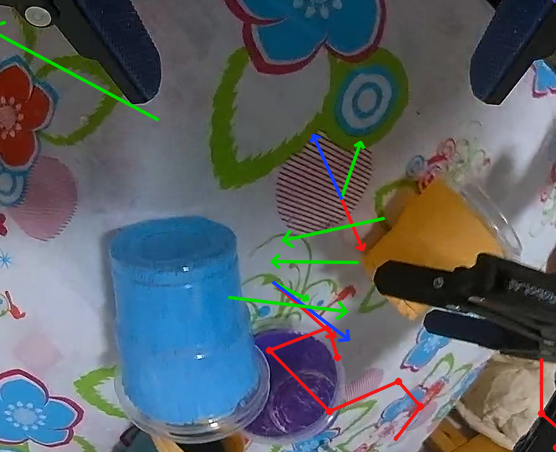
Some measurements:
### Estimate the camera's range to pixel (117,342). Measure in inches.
5.6in

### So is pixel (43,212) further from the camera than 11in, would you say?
No

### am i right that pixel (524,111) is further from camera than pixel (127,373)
Yes

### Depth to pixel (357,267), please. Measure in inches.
9.4in

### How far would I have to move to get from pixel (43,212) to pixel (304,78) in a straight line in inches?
4.9in

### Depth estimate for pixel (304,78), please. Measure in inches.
6.3in

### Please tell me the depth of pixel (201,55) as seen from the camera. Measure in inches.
5.4in

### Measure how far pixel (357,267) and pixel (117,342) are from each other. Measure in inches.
5.9in

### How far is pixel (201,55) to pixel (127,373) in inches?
5.1in

